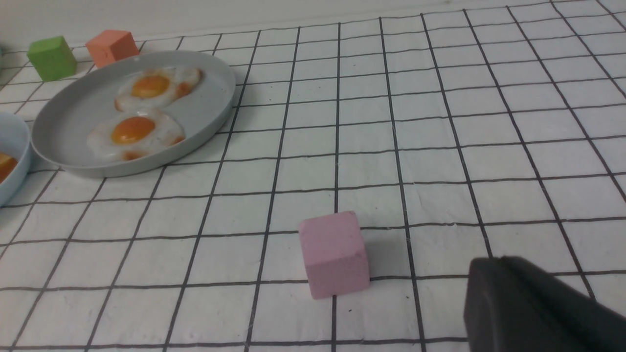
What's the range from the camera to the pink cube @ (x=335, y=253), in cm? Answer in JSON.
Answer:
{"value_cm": 24}
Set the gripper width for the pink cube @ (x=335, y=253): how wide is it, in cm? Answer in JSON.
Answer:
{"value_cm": 3}
